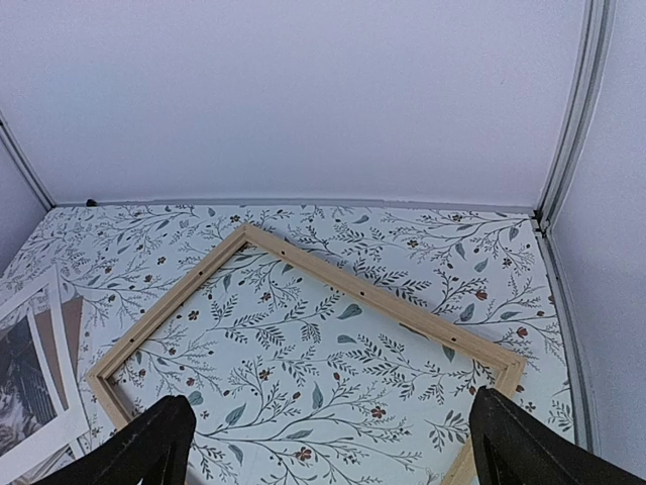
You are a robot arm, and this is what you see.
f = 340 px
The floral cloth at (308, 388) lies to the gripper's left.
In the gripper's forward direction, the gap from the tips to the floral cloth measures 19.6 centimetres.
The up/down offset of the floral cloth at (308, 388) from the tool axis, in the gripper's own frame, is 21.7 centimetres down.
